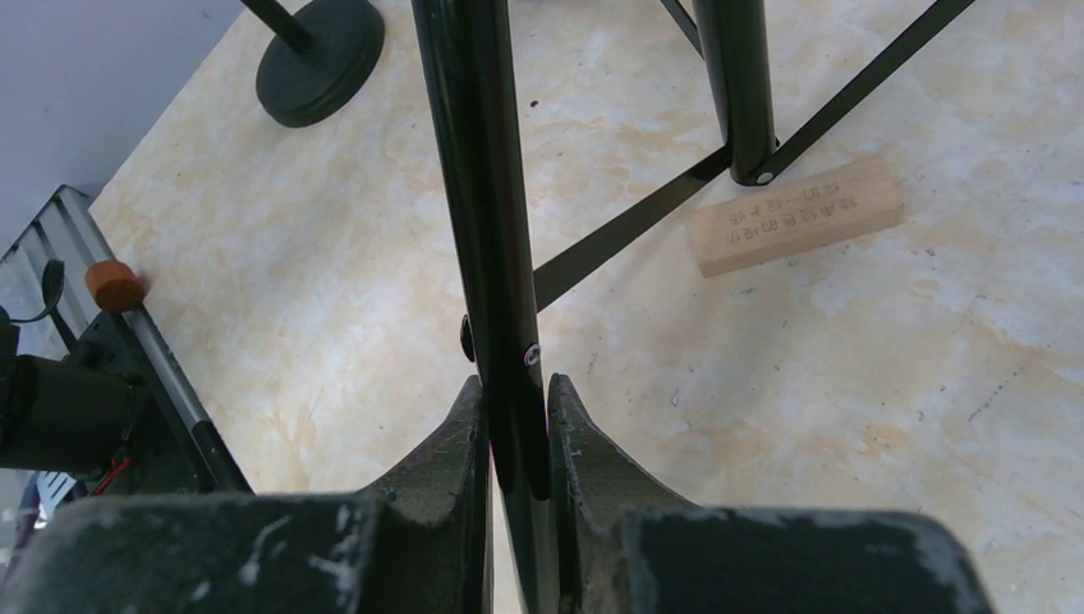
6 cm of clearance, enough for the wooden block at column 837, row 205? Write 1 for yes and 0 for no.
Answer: 1
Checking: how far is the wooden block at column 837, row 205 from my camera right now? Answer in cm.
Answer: 20.7 cm
